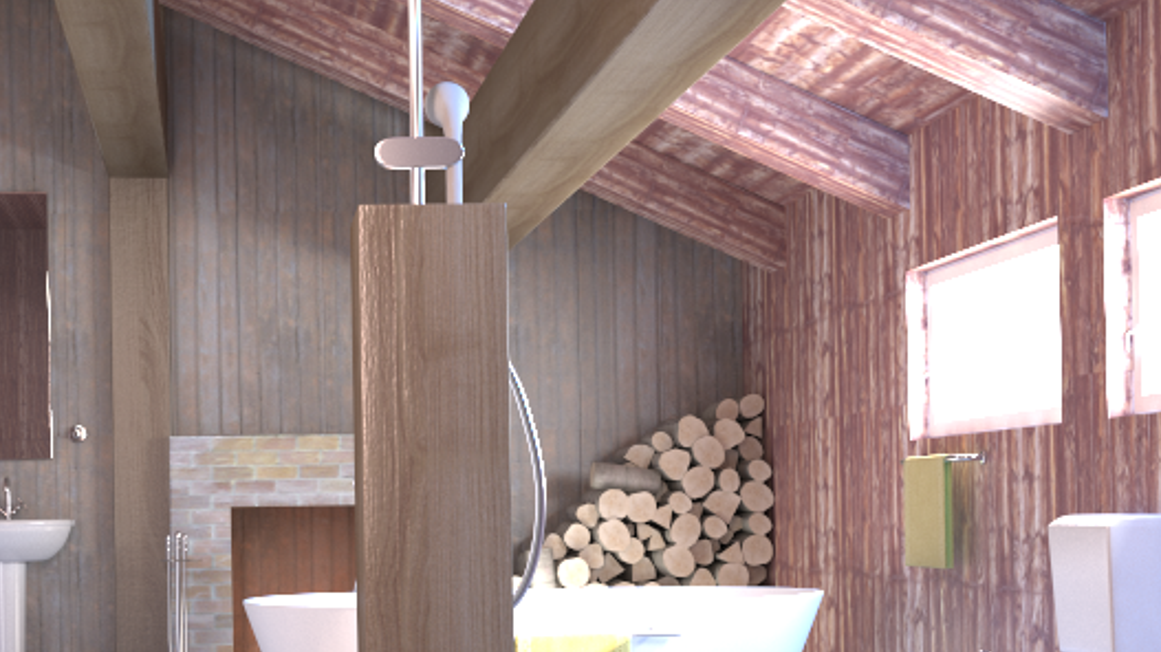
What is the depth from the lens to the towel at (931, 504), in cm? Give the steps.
Edge pixels: (927, 455), (929, 567)
True size across the view ≈ 36.1 cm
Apparent size = √((929 - 927)² + (567 - 455)²) = 112 px
Focal length ≈ 1950 px
Distance = focal length × true size / apparent size = 1950 × 36.1 / 112 = 628.5 cm
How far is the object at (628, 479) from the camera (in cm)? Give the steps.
Edge pixels: (589, 479), (664, 481)
True size across the view ≈ 33.1 cm
Apparent size = √((664 - 589)² + (481 - 479)²) = 75 px
Distance = focal length × true size / apparent size = 1950 × 33.1 / 75 = 860.6 cm
